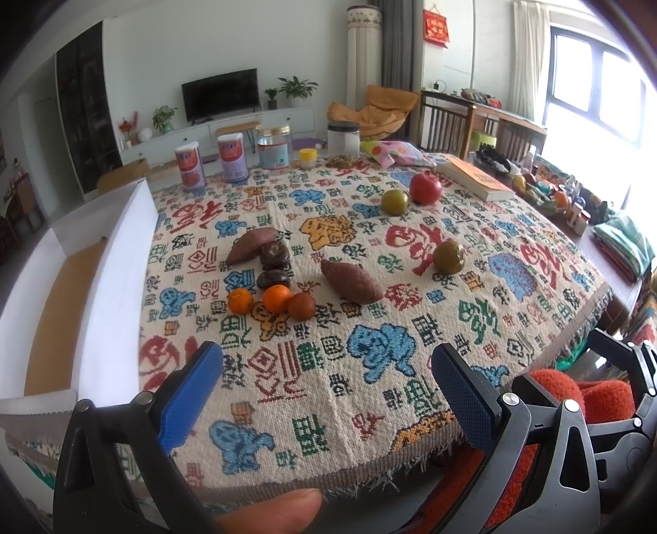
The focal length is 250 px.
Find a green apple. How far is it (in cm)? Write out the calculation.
Location: (394, 202)
Opposite edges: (380, 202), (408, 202)
Apparent span = 408 - 380 = 28 px
Real span ≈ 5.1 cm
Depth = focal length · real span / apparent span = 250 · 5.1 / 28 = 45.5 cm
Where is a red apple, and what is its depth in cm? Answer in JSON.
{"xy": [425, 189], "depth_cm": 46.0}
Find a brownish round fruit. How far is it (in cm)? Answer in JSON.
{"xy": [302, 306], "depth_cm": 27.5}
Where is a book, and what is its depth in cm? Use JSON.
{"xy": [474, 179], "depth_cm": 53.2}
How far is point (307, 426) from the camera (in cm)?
20.1
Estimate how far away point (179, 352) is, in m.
0.252
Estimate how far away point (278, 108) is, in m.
2.459
